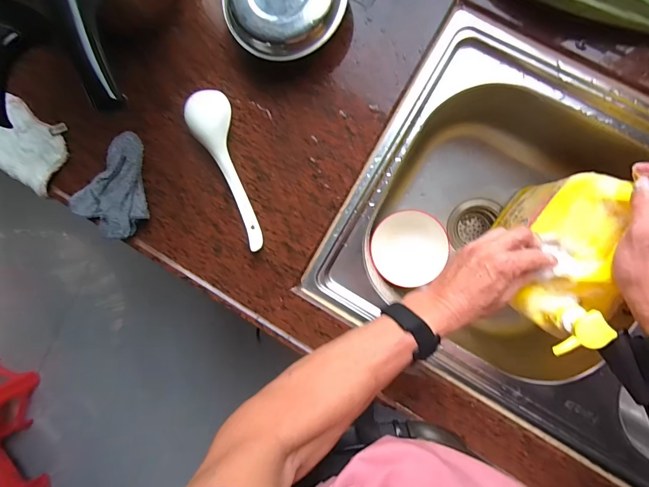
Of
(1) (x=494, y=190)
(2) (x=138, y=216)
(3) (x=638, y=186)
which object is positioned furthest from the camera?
(1) (x=494, y=190)

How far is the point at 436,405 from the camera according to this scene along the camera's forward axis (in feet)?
1.559

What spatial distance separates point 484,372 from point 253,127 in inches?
18.14

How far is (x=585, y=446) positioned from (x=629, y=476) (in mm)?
56

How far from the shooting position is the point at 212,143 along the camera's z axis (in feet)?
1.540

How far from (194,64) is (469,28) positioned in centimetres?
37.1

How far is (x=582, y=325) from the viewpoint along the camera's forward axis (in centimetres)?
34.2

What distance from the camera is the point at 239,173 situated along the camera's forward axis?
495mm

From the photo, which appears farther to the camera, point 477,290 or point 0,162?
point 0,162

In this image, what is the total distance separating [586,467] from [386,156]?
46.8 centimetres

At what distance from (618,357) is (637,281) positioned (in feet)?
0.267

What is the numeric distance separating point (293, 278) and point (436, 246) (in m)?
0.258

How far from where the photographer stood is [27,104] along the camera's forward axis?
0.543 m

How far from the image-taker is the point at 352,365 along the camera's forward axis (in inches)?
13.30

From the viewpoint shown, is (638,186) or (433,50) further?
(433,50)

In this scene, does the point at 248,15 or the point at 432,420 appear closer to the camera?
the point at 248,15

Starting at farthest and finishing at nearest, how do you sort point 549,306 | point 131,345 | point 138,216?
point 131,345, point 138,216, point 549,306

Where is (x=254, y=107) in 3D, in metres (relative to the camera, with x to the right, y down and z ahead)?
(-0.097, -0.188, 0.487)

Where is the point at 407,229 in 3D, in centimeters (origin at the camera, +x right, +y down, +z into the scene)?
(14.2, -2.4, 60.8)

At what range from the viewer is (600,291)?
36.6 cm

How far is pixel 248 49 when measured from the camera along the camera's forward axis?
441 millimetres

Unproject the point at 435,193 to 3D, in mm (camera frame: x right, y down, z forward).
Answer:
(203, -92, 646)

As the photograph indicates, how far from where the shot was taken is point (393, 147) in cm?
46.9
